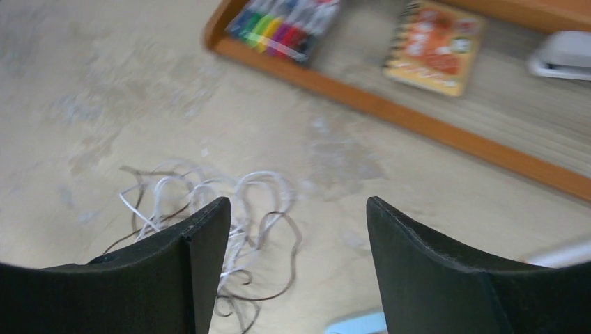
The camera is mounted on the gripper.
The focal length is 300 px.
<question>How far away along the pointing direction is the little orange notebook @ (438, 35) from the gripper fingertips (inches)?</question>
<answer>9.6 in more.</answer>
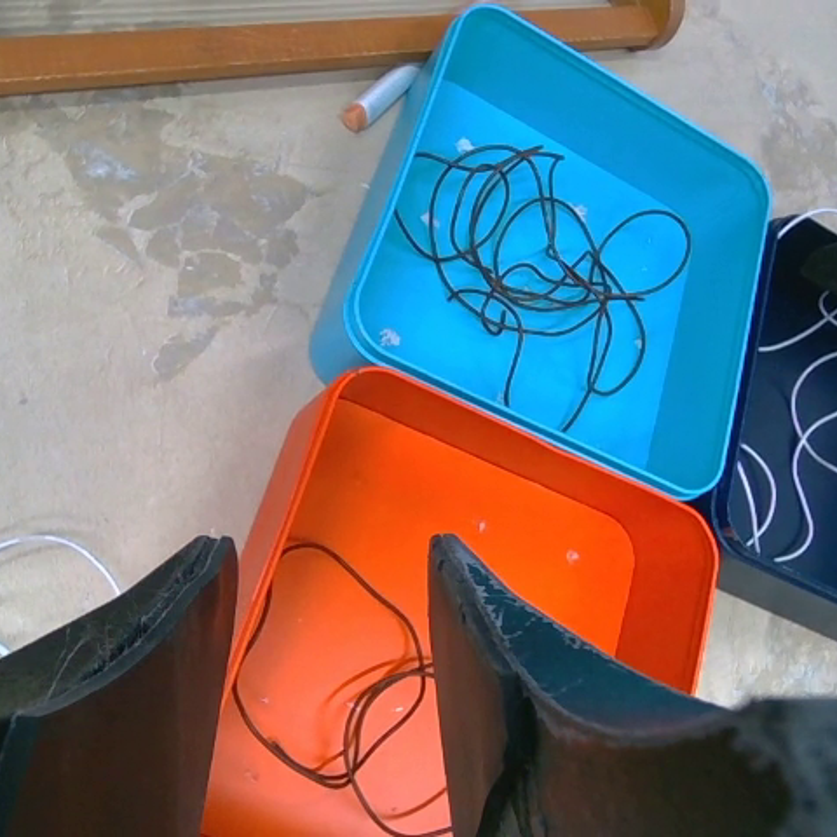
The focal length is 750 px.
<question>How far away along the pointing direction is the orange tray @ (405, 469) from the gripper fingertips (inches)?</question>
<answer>5.2 in more.</answer>
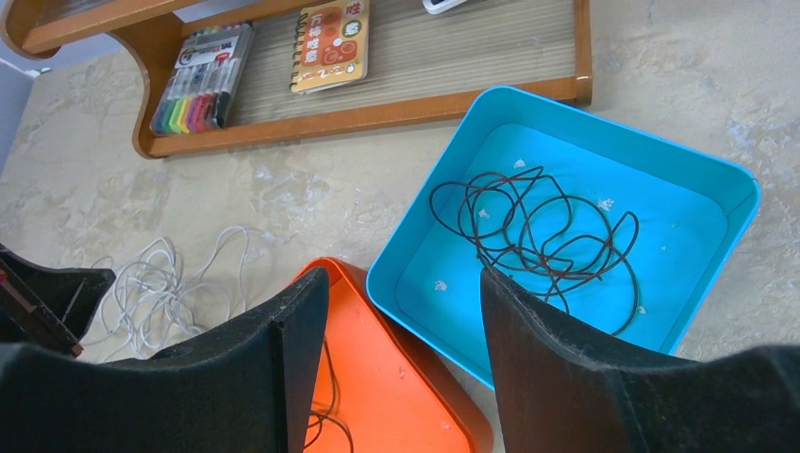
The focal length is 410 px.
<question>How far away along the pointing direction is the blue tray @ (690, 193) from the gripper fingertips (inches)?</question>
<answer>4.5 in more.</answer>
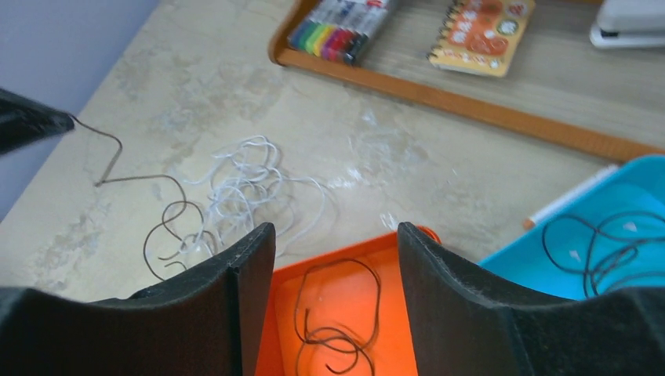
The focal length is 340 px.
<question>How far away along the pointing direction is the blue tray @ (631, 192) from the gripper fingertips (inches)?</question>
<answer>4.0 in more.</answer>
